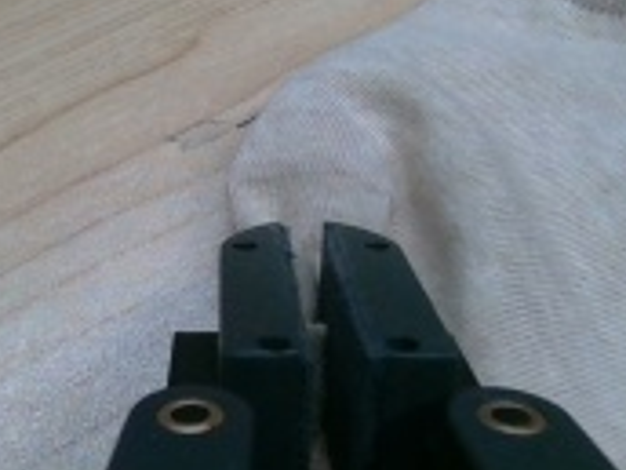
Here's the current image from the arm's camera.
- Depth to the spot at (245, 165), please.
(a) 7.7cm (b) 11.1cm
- b
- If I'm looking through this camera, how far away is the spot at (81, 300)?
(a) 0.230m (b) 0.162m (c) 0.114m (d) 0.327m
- c
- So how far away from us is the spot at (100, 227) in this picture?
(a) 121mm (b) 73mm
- a
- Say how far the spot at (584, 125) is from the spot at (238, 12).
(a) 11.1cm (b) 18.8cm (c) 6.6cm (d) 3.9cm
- c
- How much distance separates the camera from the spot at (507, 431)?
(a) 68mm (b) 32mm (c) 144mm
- a
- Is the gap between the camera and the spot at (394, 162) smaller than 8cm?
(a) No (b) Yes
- a
